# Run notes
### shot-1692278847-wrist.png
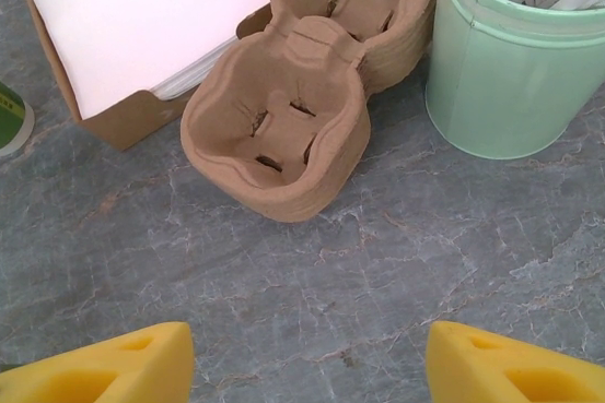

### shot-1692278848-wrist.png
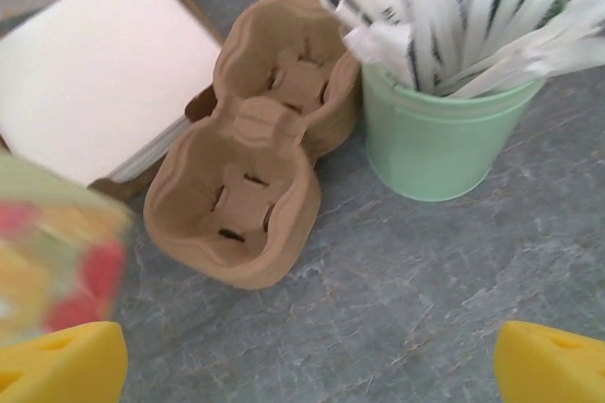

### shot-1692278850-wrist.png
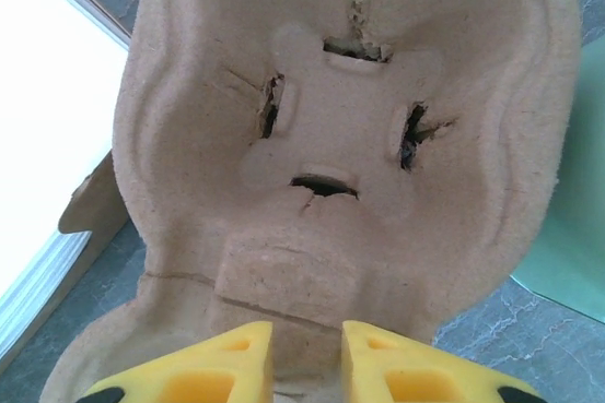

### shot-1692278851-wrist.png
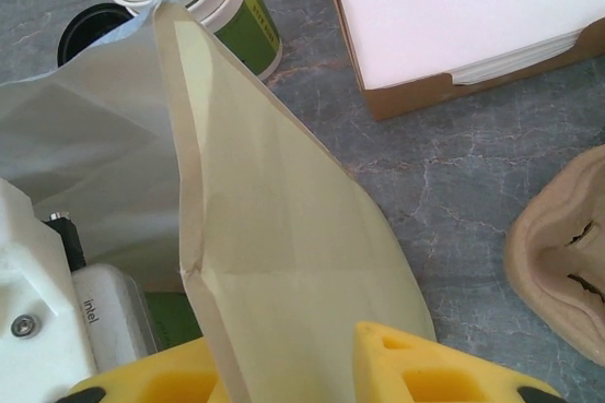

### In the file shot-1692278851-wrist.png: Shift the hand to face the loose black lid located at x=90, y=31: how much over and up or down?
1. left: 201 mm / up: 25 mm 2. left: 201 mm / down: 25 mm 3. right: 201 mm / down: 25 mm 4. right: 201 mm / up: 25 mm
1

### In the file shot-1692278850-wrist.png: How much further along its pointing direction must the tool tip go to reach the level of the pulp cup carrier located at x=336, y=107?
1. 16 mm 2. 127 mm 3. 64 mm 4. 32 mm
3

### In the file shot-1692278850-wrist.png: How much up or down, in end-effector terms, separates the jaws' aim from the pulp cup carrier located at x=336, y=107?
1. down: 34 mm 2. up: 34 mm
2

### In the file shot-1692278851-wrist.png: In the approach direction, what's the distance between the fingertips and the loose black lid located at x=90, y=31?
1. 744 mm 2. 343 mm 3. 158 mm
2

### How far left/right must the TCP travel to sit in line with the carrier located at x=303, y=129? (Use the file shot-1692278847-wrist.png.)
left: 3 mm

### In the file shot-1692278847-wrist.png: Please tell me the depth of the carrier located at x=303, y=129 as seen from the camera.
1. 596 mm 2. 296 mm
2

